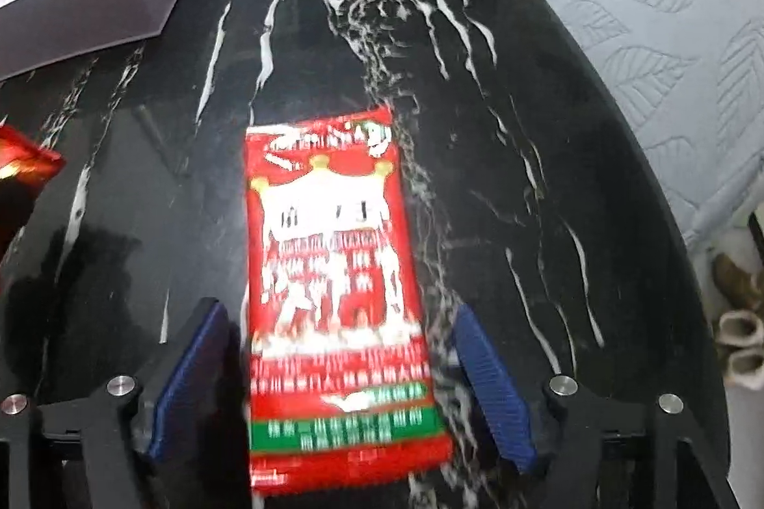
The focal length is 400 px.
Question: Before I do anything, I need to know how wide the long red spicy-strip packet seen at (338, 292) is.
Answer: 5.2 cm

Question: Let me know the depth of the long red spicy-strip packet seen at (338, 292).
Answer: 11.8 cm

